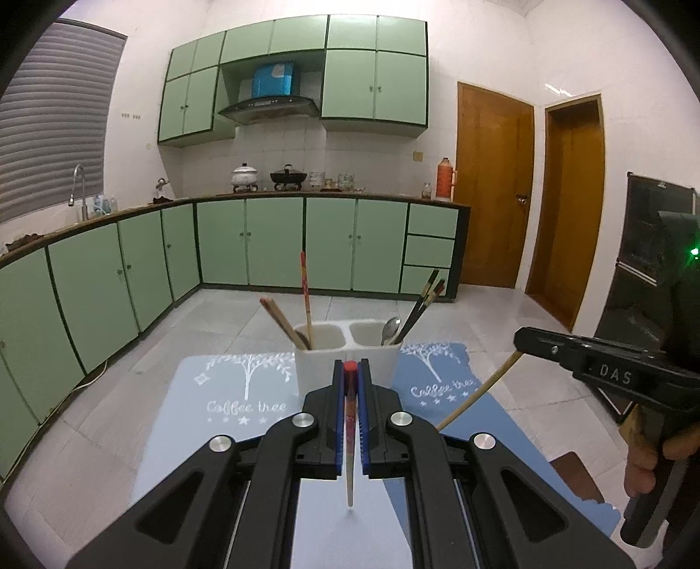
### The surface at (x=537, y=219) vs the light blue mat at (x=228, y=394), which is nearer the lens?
the light blue mat at (x=228, y=394)

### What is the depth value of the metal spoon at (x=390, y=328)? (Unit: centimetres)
approx. 39.8 centimetres

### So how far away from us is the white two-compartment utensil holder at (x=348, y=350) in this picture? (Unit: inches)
approx. 13.6 inches

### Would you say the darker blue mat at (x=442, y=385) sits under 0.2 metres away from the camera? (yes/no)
no

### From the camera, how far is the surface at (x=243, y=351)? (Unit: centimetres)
approx. 135.1 centimetres

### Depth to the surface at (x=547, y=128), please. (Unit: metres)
approx. 1.707 metres

